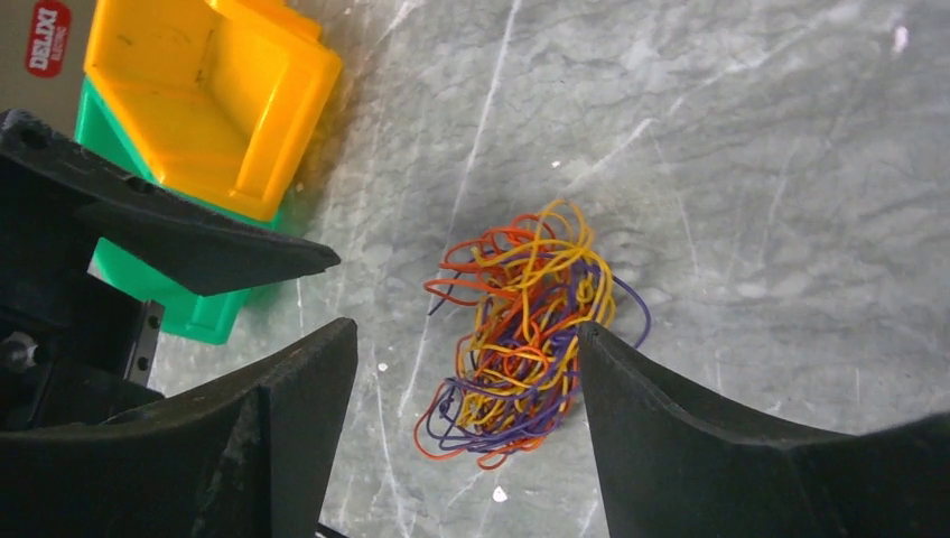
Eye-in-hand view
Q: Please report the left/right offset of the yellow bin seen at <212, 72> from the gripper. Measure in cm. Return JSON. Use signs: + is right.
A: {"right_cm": -21.7}
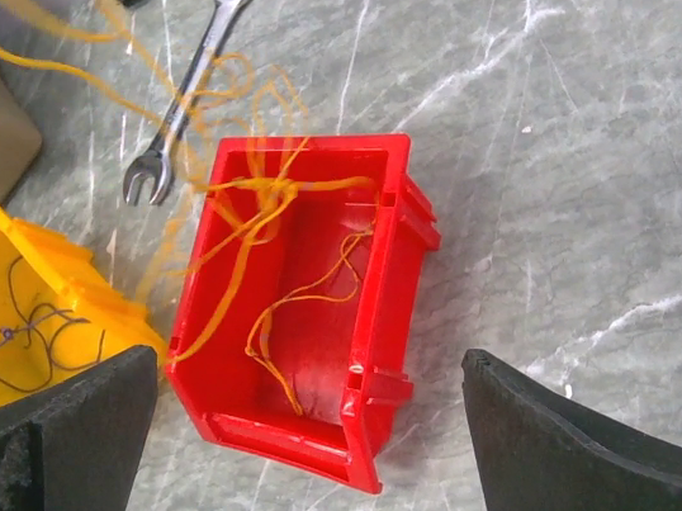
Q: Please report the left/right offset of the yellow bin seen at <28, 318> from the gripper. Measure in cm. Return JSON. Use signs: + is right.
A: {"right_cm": -26.0}
